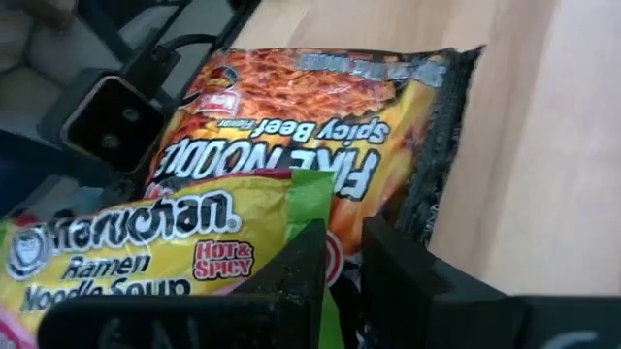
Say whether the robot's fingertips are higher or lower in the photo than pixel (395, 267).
higher
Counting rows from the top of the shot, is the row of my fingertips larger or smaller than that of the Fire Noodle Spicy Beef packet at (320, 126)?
larger
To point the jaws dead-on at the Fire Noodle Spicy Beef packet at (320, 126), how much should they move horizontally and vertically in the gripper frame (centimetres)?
left by 0.7 centimetres, up by 3.2 centimetres
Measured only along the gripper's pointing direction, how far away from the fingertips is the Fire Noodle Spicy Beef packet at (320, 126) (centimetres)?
2.1 centimetres
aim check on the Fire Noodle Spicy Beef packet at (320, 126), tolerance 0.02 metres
no
